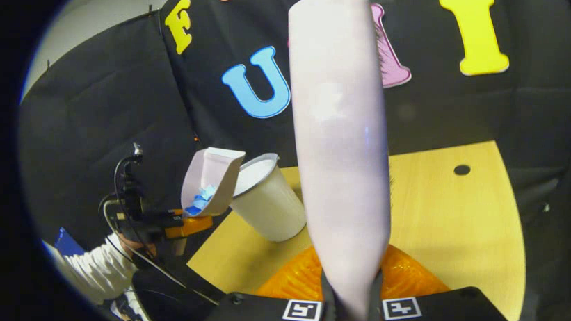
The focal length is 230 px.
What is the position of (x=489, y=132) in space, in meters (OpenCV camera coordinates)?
(0.642, -0.097, 0.480)

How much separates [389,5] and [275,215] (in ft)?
2.46

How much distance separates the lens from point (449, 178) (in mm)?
508

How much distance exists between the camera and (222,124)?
1151 mm

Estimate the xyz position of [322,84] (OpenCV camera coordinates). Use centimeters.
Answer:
(1.3, -3.2, 7.7)

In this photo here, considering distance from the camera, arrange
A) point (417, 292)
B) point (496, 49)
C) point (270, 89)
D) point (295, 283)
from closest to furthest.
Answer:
1. point (417, 292)
2. point (295, 283)
3. point (496, 49)
4. point (270, 89)

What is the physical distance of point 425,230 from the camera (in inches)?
16.84

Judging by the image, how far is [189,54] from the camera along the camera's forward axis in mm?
970

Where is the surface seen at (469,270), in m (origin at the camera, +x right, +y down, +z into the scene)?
(0.335, 0.264, 0.273)

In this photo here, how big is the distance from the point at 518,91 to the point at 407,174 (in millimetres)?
487

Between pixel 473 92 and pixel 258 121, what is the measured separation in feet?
2.83

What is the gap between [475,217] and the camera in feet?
1.18

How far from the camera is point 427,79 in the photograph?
509mm

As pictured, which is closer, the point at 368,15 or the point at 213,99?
the point at 368,15

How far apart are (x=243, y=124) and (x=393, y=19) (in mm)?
828

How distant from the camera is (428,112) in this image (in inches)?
22.49

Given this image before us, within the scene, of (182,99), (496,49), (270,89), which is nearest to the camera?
(496,49)

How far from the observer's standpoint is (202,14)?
2.545 feet

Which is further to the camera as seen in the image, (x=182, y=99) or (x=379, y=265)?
(x=182, y=99)

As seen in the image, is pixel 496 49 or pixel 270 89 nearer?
pixel 496 49

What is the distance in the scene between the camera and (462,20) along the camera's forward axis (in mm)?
329

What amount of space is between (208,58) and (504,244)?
4.242ft

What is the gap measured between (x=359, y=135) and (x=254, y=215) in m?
0.57
